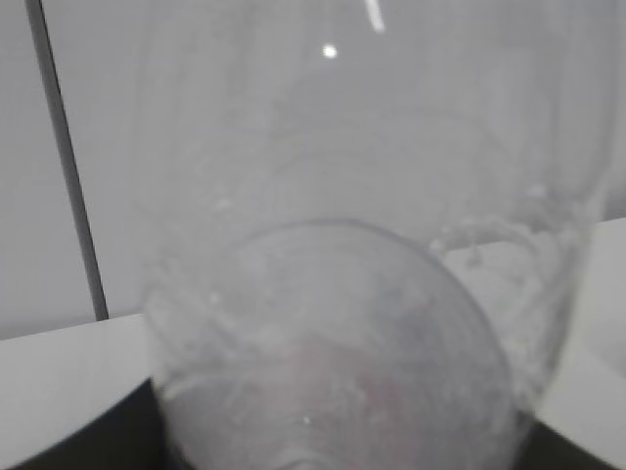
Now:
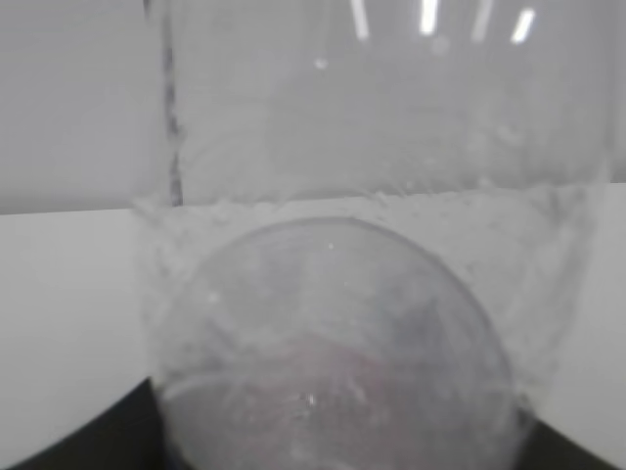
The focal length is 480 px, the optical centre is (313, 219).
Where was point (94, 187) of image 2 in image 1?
[18, 319]
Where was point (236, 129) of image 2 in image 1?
[157, 247]
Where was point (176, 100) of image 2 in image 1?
[95, 228]
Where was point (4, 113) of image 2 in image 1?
out of view
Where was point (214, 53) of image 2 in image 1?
[129, 182]
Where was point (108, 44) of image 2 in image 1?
[22, 188]
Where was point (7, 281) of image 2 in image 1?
out of view
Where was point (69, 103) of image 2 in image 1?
out of view
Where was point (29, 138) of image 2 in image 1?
out of view
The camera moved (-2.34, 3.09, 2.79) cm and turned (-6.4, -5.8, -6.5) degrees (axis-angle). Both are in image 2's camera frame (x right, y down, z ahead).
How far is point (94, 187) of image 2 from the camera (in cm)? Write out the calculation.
Match in image 1: (18, 319)
Lens distortion: small
Corrected for the turn = (18, 319) rotated by (6.4, 5.8, 6.5) degrees = (79, 231)
Shift in y = 231 - 187 = 44 px
Pixels from centre = 231 - 219 = 12 px
Depth = (focal length * move down - pixels from centre * move ahead) / shift = (480 * 3.09 - 12 * 2.79) / 44 = (1483.2 - 33.48) / 44 = 1449.72 / 44 = 32.9 cm
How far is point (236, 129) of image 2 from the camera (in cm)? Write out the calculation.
Match in image 1: (157, 247)
Lens distortion: small
Corrected for the turn = (157, 247) rotated by (6.4, 5.8, 6.5) degrees = (210, 179)
Shift in y = 179 - 129 = 50 px
Pixels from centre = 179 - 219 = -40 px
Depth = (focal length * move down - pixels from centre * move ahead) / shift = (480 * 3.09 - (-40) * 2.79) / 50 = (1483.2 - (-111.6)) / 50 = 1594.8 / 50 = 31.9 cm
